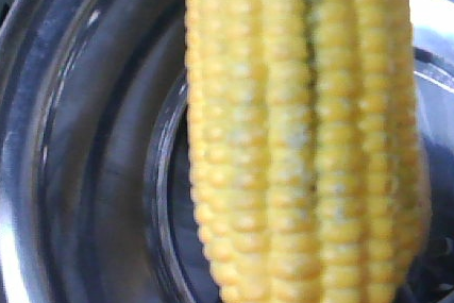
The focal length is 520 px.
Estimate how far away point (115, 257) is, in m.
0.212
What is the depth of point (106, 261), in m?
0.207
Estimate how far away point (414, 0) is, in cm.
21.6
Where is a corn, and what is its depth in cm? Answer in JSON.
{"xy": [307, 172], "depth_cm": 8.0}
